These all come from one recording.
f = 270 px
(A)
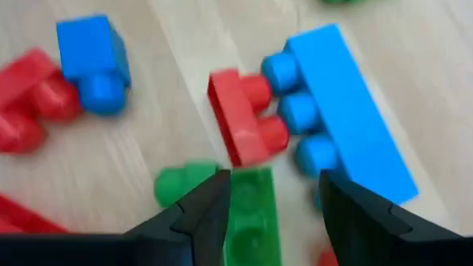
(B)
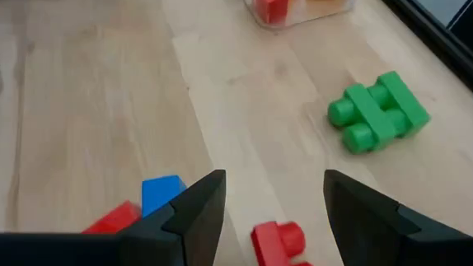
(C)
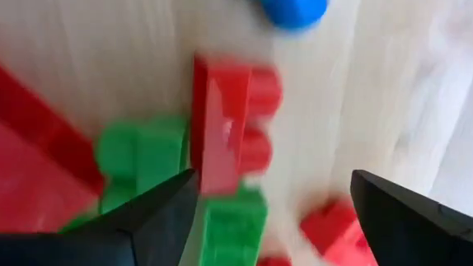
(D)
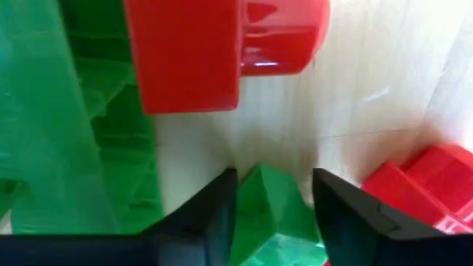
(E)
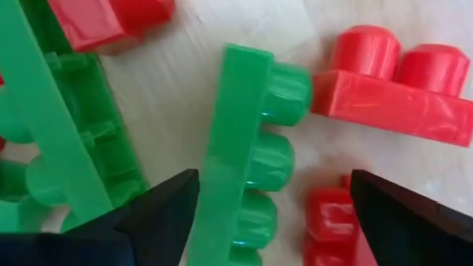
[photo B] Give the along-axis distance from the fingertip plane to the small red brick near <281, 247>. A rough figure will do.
6 centimetres from the fingertips.

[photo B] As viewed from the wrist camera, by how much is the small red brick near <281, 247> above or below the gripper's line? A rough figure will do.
Approximately 10 centimetres down.

